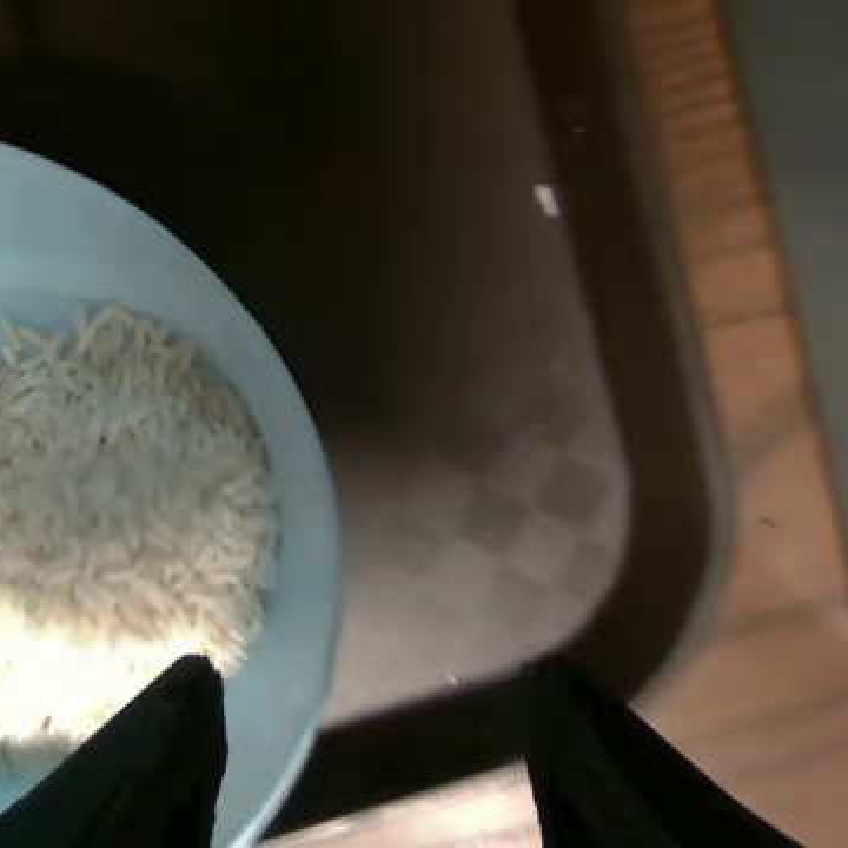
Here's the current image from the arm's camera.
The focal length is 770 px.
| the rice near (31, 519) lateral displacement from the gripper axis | Left by 6 centimetres. |
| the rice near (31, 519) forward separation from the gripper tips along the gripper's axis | 4 centimetres. |
